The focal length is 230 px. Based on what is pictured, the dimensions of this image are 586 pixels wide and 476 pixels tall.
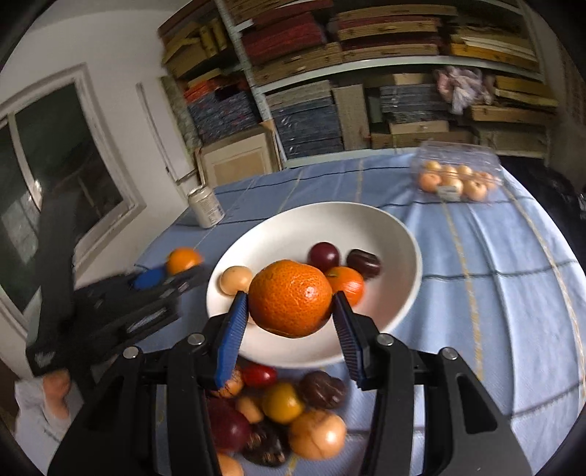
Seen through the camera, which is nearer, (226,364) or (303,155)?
(226,364)

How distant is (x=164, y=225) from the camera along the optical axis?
4.439ft

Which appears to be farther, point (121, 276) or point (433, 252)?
point (433, 252)

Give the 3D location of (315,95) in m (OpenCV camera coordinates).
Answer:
(0.145, -0.834, 1.089)

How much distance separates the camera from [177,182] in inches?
55.78

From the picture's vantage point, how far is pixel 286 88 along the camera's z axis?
111.8 cm

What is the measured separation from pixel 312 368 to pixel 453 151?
424 millimetres

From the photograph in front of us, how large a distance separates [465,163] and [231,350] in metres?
0.43

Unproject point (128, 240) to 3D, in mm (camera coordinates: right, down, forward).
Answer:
(-975, -7, 1104)

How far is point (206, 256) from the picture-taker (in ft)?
1.32

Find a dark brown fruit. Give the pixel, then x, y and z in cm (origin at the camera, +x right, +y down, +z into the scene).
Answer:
(363, 263), at (7.7, 2.3, 22.4)

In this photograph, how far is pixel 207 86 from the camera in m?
1.26

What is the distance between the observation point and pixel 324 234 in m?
0.33

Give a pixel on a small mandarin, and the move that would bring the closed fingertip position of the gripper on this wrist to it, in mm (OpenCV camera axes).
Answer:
(346, 283), offset (52, 4, 74)

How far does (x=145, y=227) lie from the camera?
1.23 meters

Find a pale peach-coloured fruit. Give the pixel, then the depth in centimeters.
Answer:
[235,280], 27.0 centimeters

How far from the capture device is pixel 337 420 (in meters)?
0.12

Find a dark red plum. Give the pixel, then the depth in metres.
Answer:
(323, 255), 0.253 metres

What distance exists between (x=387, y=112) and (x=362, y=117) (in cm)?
15.7

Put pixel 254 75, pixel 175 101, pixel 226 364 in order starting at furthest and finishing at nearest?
pixel 175 101 → pixel 254 75 → pixel 226 364

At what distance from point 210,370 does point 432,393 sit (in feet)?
0.25

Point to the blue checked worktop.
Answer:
[494,293]
